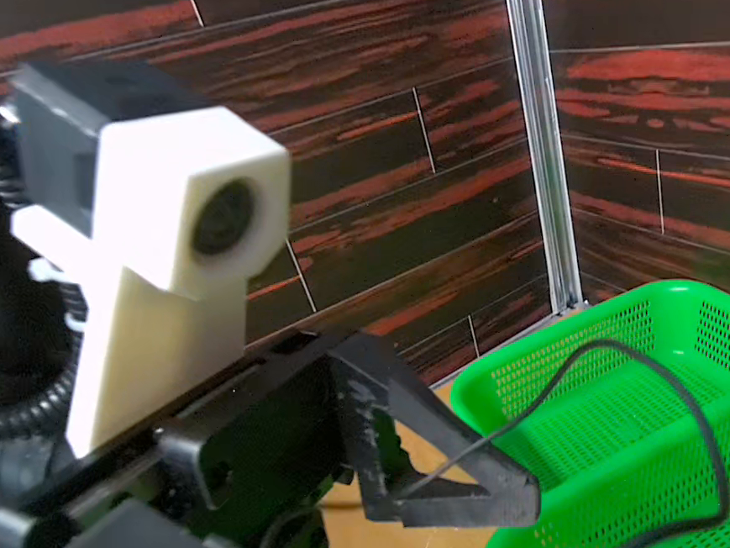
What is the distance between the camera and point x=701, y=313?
26.2 in
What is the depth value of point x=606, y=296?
35.5 in
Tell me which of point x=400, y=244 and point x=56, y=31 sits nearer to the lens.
point x=56, y=31
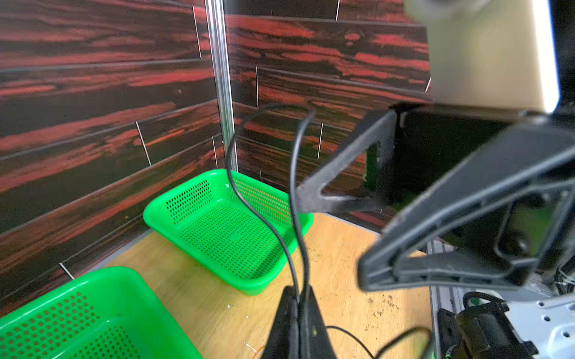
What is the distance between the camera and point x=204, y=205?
24.2 in
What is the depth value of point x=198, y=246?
20.2 in
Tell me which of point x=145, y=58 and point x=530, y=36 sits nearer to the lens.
point x=530, y=36
